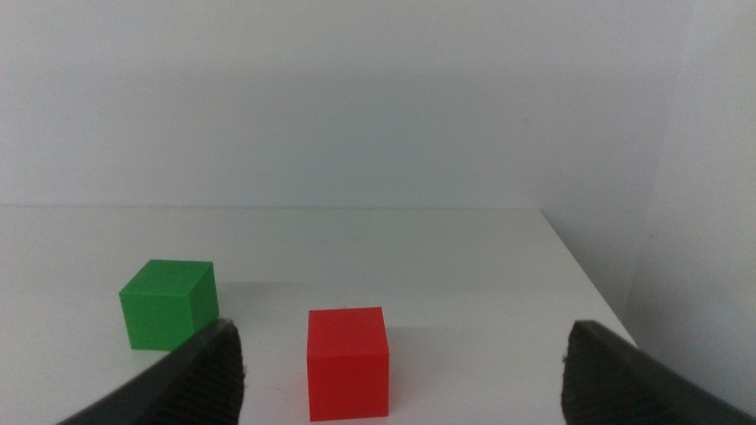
Prompt: What is the remaining forward travel for the fingers to reach the green cube @ (168, 303)?
Response: 23.3 cm

Prompt: How far is the red cube @ (349, 361) from the fingertips, broken down into sideways, up-down and forward-back?
Response: left: 2.2 cm; down: 11.7 cm; forward: 16.4 cm

Prompt: You're trying to reach the green cube @ (168, 303). Move left or right?
Response: left

